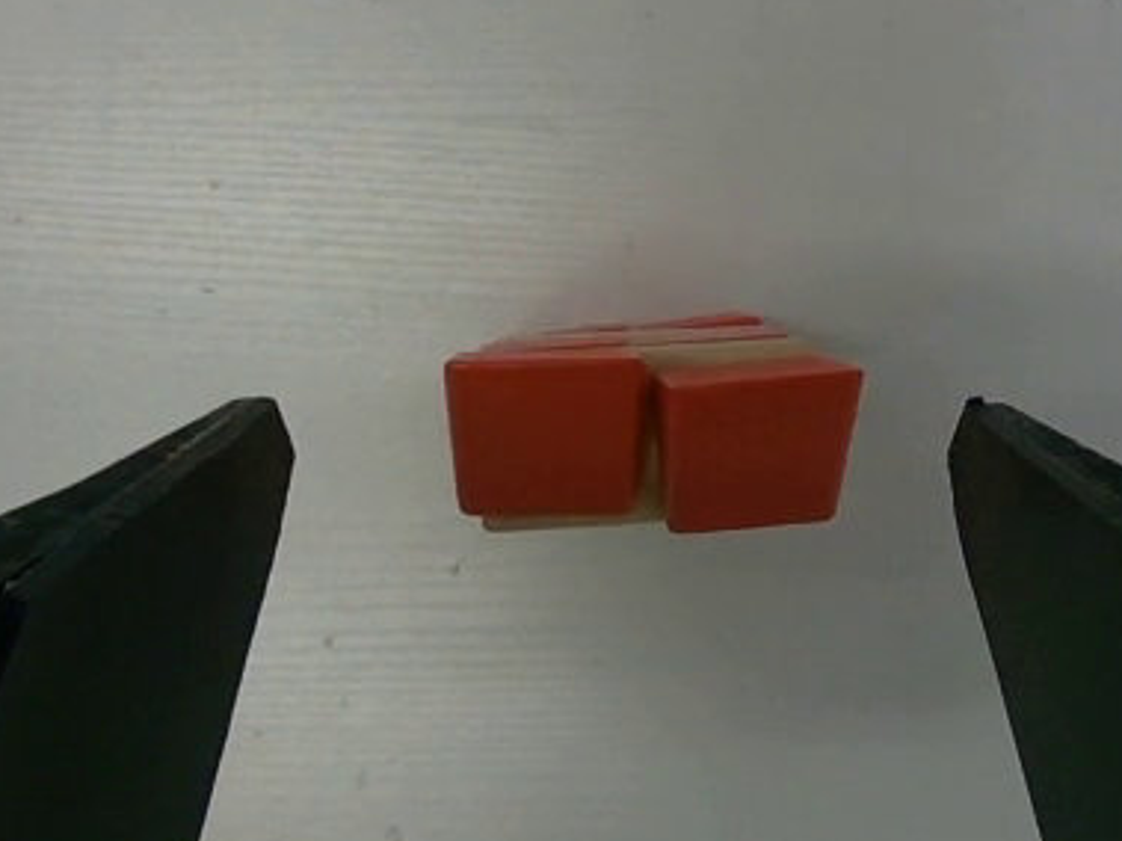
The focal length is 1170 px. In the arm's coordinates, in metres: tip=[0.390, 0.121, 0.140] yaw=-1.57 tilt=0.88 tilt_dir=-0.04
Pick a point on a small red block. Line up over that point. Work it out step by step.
Small red block: pixel (756, 433)
Spot straight below the gripper: (605, 407)
Error right in the picture: about 0.023 m
Error up in the picture: about -0.004 m
Picture right, in the arm's axes = (cos(yaw), sin(yaw)) = (cos(-1.57), sin(-1.57)) = (0.001, -1.000)
Picture up, in the arm's axes = (-sin(yaw), cos(yaw)) = (1.000, 0.001)
Move = error right * picture right + error up * picture up = 0.023 * (0.001, -1.000) + (-0.004) * (1.000, 0.001) = (-0.004, -0.023) m
Target = tip + move = (0.390, 0.121) + (-0.004, -0.023) = (0.386, 0.098) m
Length of the move = sqrt((-0.004)^2 + (-0.023)^2) = 0.023 m
Lined up before moving (within 0.02 m)? 0.023 >= 0.02, so no
